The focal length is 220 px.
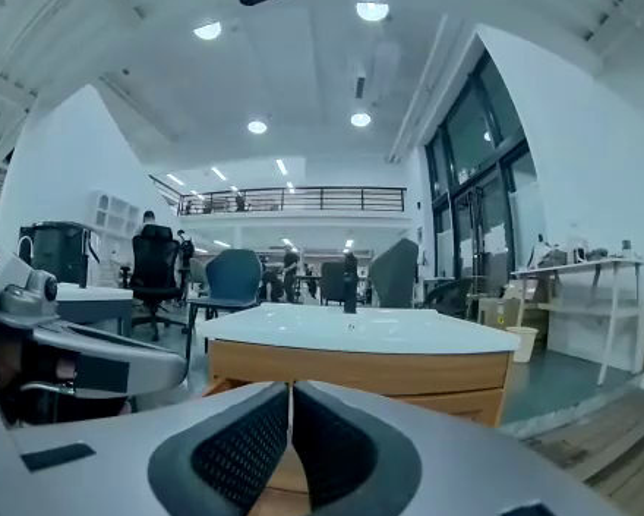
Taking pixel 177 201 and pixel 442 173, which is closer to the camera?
pixel 442 173

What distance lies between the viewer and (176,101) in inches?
184.79

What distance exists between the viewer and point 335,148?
6697 mm

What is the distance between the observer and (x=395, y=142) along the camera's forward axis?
6038 mm

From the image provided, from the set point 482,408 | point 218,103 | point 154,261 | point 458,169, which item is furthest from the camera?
point 218,103

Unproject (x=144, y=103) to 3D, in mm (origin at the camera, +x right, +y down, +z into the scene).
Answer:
(-4940, -4587, 4409)

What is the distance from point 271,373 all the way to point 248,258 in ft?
4.573

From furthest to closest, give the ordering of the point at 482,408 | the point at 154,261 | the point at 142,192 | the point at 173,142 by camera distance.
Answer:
the point at 173,142
the point at 142,192
the point at 154,261
the point at 482,408

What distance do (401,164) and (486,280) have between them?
4.871 meters

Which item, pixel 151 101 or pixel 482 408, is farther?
pixel 151 101

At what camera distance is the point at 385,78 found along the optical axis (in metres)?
4.297

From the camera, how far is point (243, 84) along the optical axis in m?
4.535

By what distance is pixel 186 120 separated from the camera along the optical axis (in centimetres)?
547.0

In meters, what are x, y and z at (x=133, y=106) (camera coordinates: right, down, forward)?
(-5.241, -4.521, 4.301)

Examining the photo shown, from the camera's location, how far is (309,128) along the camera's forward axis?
21.069 ft

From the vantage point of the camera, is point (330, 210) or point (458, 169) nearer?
point (458, 169)

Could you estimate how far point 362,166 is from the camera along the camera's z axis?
6.906 meters

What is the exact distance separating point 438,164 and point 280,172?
15.383 feet

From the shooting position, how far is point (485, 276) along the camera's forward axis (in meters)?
3.444

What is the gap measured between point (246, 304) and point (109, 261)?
3259 millimetres

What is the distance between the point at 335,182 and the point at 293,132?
207.9 cm

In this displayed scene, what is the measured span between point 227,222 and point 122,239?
3609mm

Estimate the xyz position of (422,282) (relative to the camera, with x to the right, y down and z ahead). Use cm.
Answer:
(250.3, 58.0, 530.2)
